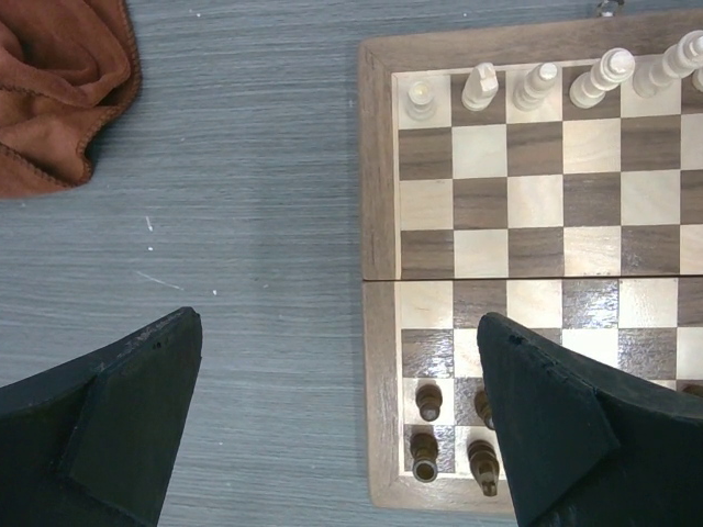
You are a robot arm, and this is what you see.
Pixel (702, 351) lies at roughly 0.263 metres from the camera.
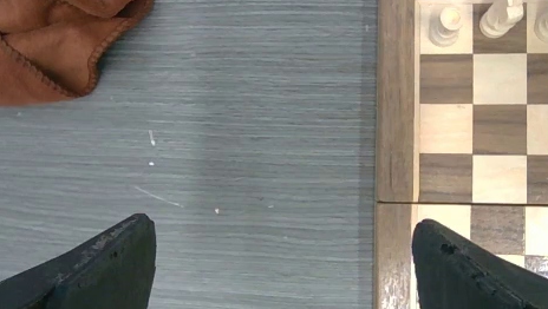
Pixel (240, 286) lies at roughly 0.338 metres from the camera.
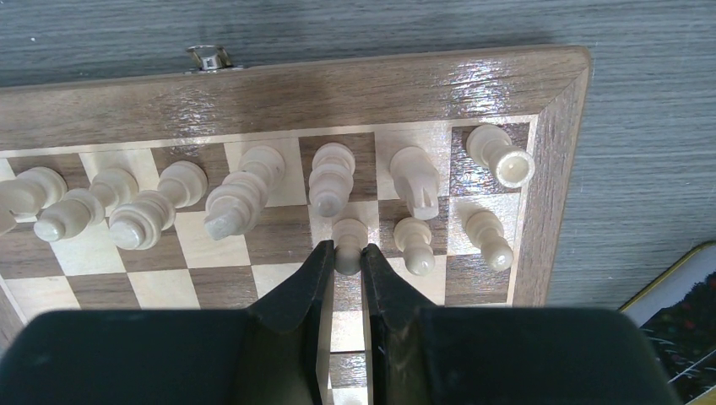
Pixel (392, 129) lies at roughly 0.145 metres from the camera.
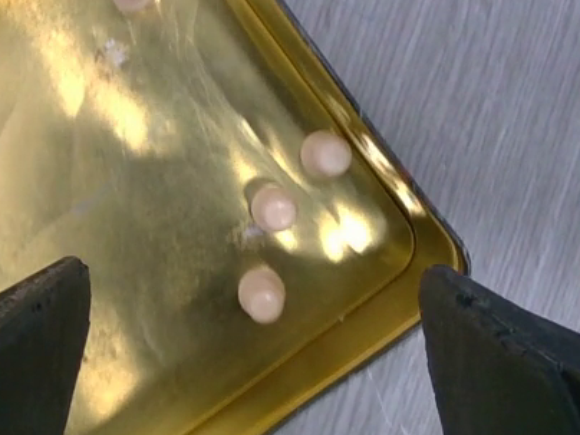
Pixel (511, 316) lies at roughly 0.104 metres from the camera.
